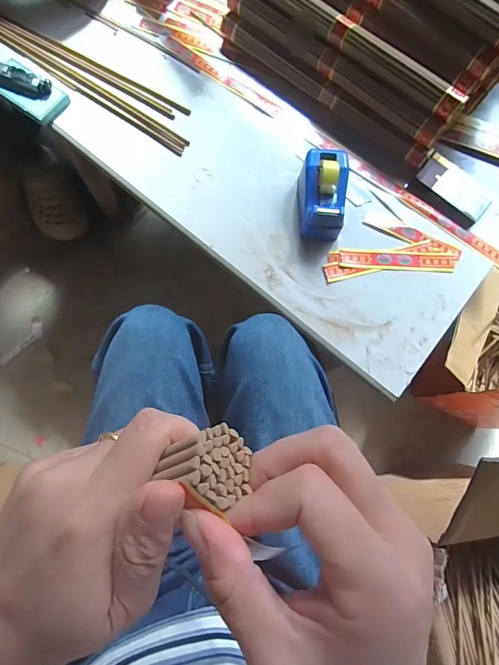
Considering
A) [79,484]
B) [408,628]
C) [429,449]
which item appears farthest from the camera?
[429,449]

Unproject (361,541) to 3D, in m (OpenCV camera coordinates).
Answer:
(0.036, 0.067, 0.114)

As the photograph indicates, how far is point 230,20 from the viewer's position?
1.654ft

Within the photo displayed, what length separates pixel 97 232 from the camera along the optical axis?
883mm

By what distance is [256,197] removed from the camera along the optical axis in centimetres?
47.6

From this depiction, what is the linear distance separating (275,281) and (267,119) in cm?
24.5

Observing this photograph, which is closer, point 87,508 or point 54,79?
point 87,508

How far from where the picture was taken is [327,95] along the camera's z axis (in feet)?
1.613

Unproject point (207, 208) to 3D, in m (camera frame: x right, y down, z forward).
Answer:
(-0.055, -0.164, 0.470)

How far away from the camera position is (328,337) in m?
0.437

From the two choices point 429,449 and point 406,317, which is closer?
point 406,317

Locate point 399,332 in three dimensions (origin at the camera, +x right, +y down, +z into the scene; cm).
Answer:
(18.5, 0.0, 44.1)

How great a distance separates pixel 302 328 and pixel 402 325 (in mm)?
123

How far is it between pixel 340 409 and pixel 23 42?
0.892 m

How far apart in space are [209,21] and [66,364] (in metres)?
0.717

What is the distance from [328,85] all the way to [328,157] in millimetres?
133

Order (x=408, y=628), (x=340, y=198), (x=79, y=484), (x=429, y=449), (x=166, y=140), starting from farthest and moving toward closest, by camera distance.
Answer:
1. (x=429, y=449)
2. (x=166, y=140)
3. (x=340, y=198)
4. (x=79, y=484)
5. (x=408, y=628)

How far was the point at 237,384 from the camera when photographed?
1.358ft

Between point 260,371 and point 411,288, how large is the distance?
8.83 inches

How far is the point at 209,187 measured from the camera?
47.6 centimetres

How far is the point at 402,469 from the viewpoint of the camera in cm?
82.4

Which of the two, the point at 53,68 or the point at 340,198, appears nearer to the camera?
the point at 340,198

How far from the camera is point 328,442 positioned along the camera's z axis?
13.6 centimetres
